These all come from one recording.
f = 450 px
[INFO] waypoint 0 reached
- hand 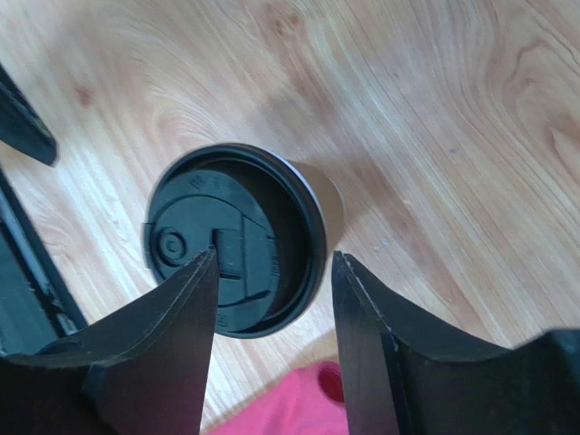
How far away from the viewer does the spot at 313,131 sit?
27.9 cm

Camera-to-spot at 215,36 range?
29.3 cm

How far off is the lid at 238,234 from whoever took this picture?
17.9 cm

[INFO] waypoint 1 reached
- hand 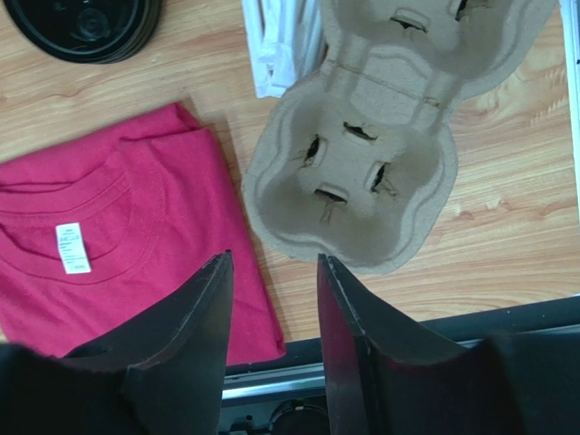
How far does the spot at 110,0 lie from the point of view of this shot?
27.8 cm

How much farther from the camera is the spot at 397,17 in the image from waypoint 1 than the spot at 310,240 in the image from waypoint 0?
5.7 cm

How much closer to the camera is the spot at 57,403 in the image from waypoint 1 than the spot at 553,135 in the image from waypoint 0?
19.8 cm

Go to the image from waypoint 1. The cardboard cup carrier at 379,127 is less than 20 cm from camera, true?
No

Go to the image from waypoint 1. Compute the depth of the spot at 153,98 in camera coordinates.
33.5 cm

